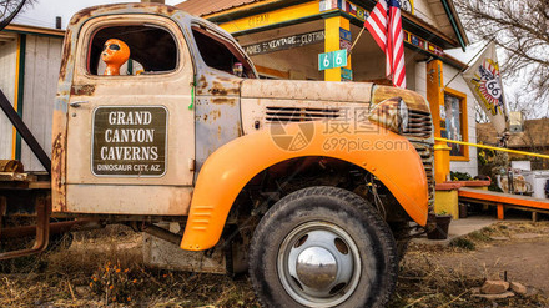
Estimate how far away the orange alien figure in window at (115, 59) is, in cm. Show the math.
Opposite edges: (115, 38), (115, 75)
Actual size ≈ 29.5 cm
Size in the image = 75 - 38 = 37 px
Focal length ≈ 460 px
Depth = focal length × actual size / size in the image = 460 × 29.5 / 37 = 366.8 cm
